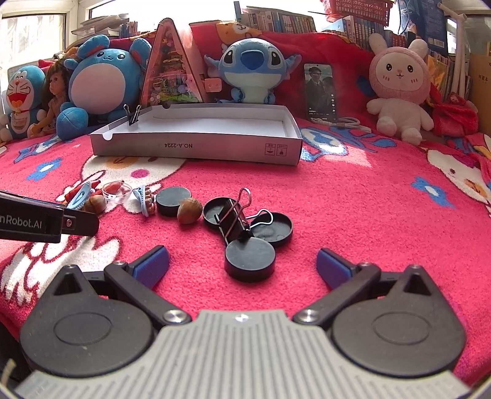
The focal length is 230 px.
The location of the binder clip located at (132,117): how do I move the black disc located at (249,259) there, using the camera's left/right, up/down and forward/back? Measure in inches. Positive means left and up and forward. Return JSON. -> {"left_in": 8.4, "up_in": 7.4, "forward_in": 9.6}
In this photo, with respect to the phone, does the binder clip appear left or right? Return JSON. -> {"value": "left"}
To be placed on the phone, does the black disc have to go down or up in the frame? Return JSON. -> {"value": "up"}
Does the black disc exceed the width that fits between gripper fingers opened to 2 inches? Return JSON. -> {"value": false}
